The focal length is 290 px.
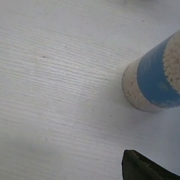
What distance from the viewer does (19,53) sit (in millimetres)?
297

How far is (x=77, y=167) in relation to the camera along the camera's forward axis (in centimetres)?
29.1

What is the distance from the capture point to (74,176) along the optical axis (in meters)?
0.289

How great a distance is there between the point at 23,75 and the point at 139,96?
118 mm

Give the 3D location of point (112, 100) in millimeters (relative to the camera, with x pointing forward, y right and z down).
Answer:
(312, 23, 11)

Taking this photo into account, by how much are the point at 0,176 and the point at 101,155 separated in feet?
0.343

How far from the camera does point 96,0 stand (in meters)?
0.326

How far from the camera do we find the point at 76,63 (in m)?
0.309

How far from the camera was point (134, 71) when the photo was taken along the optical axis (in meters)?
0.288

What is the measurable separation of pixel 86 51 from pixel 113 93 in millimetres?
53

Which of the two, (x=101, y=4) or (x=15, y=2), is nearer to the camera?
(x=15, y=2)

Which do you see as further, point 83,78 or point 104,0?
point 104,0

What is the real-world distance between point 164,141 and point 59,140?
0.113 meters

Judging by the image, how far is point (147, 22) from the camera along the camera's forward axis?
335 mm

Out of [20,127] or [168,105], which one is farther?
[20,127]

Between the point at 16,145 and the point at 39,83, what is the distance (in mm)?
68

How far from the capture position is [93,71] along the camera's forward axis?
1.024 feet

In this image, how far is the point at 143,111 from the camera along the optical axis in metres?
0.317

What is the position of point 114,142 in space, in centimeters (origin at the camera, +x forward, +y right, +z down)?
(30.4, 2.5, 5.5)

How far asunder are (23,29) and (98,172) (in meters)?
0.168

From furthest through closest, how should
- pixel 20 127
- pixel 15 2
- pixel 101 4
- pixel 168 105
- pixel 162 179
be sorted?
pixel 101 4 → pixel 15 2 → pixel 20 127 → pixel 168 105 → pixel 162 179

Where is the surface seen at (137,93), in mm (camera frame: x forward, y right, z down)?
(285, 44, 4)

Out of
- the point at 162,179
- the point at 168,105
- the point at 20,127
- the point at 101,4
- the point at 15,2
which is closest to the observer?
the point at 162,179
